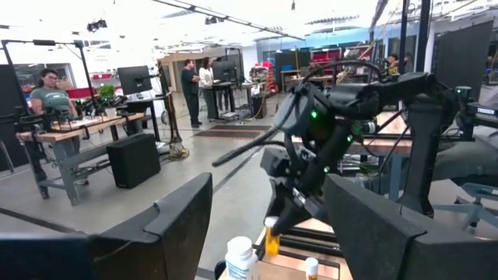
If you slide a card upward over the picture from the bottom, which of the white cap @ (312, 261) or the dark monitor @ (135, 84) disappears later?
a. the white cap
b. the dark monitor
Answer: b
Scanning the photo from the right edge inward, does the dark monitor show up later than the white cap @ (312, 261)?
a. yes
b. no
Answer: a
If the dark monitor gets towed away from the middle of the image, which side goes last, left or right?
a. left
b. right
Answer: b
